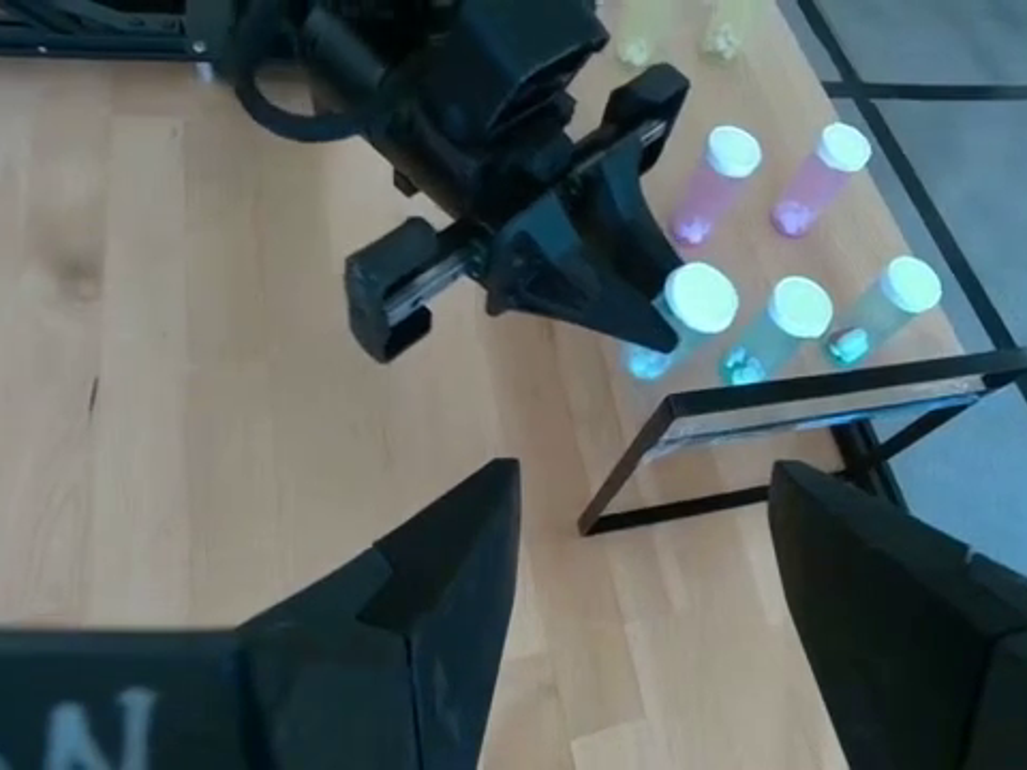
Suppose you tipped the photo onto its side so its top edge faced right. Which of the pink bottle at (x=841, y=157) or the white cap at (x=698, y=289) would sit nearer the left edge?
The white cap
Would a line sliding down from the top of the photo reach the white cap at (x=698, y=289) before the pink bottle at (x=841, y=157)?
No
